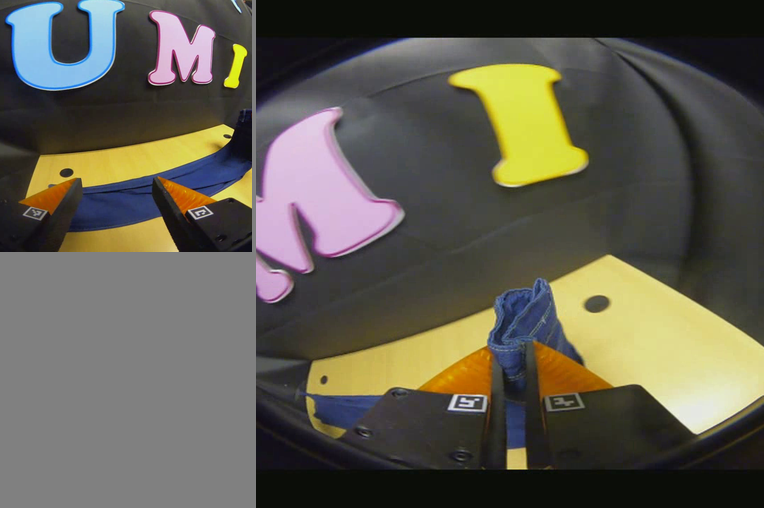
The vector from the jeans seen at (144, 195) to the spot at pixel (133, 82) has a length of forty centimetres.
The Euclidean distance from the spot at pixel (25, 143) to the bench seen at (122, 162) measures thirty-nine centimetres.
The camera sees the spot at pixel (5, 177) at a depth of thirty-four centimetres.
